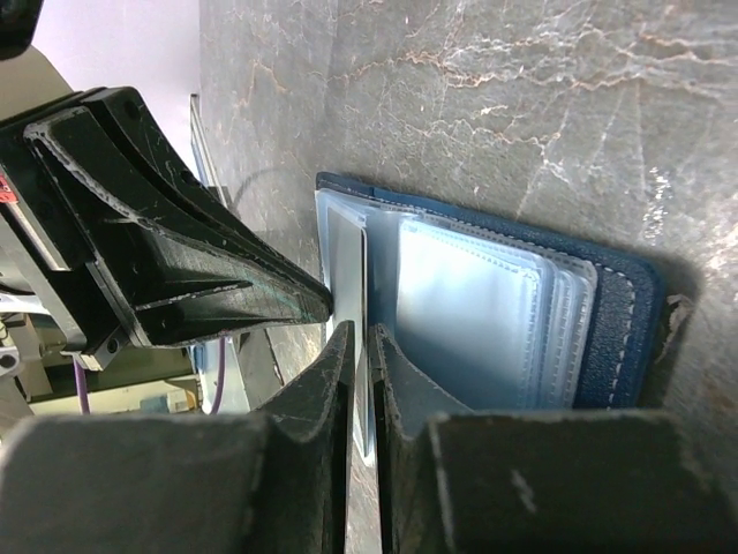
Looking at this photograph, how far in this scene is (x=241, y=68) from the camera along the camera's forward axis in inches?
13.77

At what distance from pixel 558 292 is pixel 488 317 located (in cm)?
2.0

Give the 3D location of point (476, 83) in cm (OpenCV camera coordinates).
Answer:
(2.8, -5.0, 11.6)

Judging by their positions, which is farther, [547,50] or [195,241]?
[195,241]

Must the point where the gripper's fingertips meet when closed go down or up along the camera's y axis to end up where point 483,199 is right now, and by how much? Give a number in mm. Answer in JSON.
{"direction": "up", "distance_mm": 38}

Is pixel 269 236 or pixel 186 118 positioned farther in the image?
pixel 186 118

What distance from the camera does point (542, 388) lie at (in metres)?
0.10

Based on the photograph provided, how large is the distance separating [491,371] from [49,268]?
0.532ft

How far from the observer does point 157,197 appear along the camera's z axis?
0.560 ft

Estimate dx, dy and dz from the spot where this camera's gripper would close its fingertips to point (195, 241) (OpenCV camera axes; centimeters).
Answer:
(-6.4, -3.2, 2.3)

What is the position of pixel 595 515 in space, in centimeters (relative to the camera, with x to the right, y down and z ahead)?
(1.5, 1.6, 3.0)

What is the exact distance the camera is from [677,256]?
0.250 feet

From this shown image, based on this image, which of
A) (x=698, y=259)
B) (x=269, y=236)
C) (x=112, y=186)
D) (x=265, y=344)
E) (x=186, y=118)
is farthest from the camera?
(x=186, y=118)

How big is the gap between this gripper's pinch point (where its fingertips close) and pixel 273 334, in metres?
0.20

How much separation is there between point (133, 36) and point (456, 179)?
2.011ft

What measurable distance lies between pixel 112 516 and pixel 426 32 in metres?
0.14

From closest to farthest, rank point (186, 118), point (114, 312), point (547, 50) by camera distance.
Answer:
1. point (547, 50)
2. point (114, 312)
3. point (186, 118)

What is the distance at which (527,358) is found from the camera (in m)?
0.10

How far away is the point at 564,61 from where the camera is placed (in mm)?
92

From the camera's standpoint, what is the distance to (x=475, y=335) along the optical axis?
111 mm

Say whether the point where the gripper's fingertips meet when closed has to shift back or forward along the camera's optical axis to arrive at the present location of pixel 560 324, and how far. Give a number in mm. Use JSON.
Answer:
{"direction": "back", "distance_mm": 59}

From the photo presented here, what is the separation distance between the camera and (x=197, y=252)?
0.18 meters

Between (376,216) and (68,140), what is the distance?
105 mm

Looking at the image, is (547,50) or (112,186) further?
(112,186)

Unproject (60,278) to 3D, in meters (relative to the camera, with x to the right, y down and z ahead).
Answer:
(-0.118, 0.000, 0.172)

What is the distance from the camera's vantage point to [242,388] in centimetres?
46.7

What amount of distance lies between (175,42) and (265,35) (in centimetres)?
39.9
